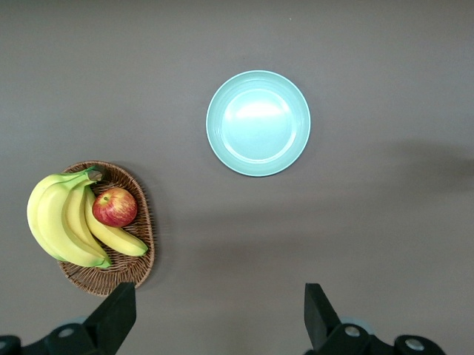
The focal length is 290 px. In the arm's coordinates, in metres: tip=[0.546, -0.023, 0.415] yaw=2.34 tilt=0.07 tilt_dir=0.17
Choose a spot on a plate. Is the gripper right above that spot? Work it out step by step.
Plate: at (259, 117)
Where the gripper would land: (242, 181)
Offset right in the image: about 0.035 m
Offset up in the image: about 0.126 m
Image right, in the arm's axes = (cos(yaw), sin(yaw)) = (cos(2.34), sin(2.34)) = (-0.696, 0.718)
Image up, in the arm's axes = (-sin(yaw), cos(yaw)) = (-0.718, -0.696)
Move = offset right * image right + offset up * image up = 0.035 * (-0.696, 0.718) + 0.126 * (-0.718, -0.696) = (-0.115, -0.063) m
New position = tip + move = (0.546, -0.023) + (-0.115, -0.063) = (0.431, -0.086) m
Length of the move = sqrt((-0.115)^2 + (-0.063)^2) = 0.131 m
Lined up (within 0.02 m)? 0.131 >= 0.02, so no
